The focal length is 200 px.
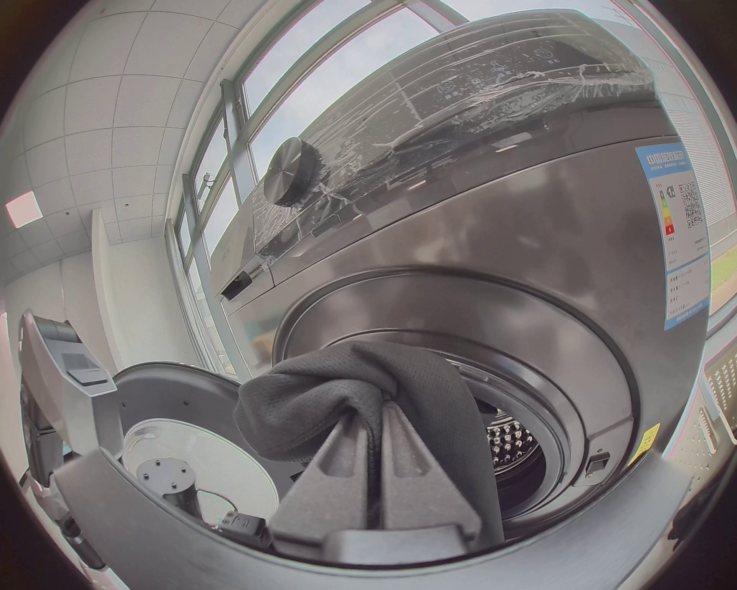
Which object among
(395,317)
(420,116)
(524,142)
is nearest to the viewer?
(524,142)

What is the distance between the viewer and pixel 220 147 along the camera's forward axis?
4.222 ft

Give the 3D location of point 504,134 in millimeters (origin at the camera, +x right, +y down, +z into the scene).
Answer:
(71, -83, 74)

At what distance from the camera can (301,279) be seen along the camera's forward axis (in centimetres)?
18.0

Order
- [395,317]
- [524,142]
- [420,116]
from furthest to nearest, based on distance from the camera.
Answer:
[395,317] > [420,116] > [524,142]

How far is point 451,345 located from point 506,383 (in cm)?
5.0

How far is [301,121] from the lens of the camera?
90.5 centimetres

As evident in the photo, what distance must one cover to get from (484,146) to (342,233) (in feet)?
0.349

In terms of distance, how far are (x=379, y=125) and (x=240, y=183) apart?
4.919 ft

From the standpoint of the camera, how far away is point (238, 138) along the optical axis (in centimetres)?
112.5

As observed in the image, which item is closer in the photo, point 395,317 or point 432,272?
point 432,272

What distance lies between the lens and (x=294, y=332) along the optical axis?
0.718 ft

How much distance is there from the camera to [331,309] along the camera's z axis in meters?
0.177

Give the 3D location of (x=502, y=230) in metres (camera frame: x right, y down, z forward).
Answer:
(0.073, -0.034, 0.093)

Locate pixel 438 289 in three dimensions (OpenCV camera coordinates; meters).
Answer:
(0.045, -0.003, 0.123)

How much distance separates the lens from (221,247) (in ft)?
0.897

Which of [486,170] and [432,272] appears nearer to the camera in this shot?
[486,170]

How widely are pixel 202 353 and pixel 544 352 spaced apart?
12.735ft

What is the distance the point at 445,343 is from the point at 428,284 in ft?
0.151

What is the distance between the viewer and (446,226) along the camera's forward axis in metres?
0.107

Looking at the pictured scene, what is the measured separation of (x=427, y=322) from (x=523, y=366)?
7.4 centimetres

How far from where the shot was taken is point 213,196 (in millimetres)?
1559
